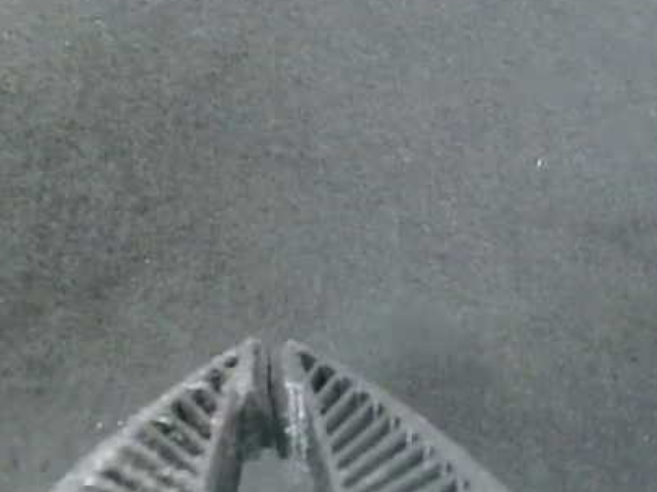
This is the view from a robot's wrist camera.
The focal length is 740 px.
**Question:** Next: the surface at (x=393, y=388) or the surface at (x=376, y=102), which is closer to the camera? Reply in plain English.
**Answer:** Between the surface at (x=393, y=388) and the surface at (x=376, y=102), the one closer to the camera is the surface at (x=393, y=388).

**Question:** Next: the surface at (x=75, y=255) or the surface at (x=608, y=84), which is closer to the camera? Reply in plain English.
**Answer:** Between the surface at (x=75, y=255) and the surface at (x=608, y=84), the one closer to the camera is the surface at (x=75, y=255).

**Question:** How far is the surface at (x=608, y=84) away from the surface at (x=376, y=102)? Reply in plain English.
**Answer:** In the real scene, the surface at (x=608, y=84) and the surface at (x=376, y=102) are separated by 7.7cm, point to point.

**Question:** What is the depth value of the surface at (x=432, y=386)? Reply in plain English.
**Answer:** Measured from the camera, the surface at (x=432, y=386) is 18.8cm away.

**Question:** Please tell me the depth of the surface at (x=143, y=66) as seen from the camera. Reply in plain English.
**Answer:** The depth of the surface at (x=143, y=66) is 21.6cm.

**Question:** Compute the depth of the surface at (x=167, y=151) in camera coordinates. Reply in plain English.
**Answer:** Along the camera's viewing axis, the surface at (x=167, y=151) is 20.6cm out.

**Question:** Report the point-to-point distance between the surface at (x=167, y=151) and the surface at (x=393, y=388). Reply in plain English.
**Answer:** The distance separating the surface at (x=167, y=151) and the surface at (x=393, y=388) is roughly 8.9cm.

